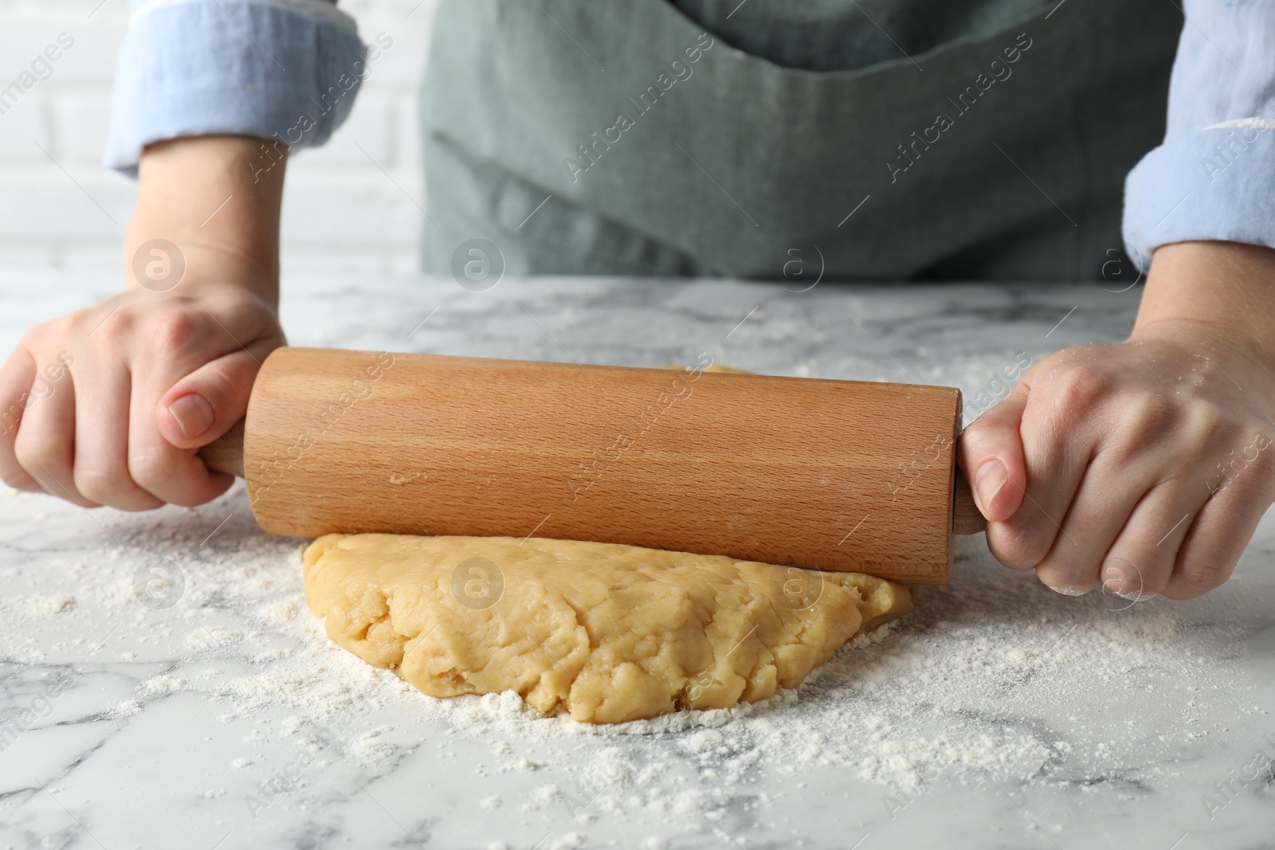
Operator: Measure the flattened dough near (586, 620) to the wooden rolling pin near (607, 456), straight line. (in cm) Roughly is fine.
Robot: 6 cm.
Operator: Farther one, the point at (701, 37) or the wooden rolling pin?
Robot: The point at (701, 37).
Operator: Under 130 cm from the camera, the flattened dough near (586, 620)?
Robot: Yes.
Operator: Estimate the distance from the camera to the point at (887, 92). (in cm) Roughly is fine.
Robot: 75 cm.
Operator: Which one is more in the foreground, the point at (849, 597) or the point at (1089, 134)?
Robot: The point at (849, 597).
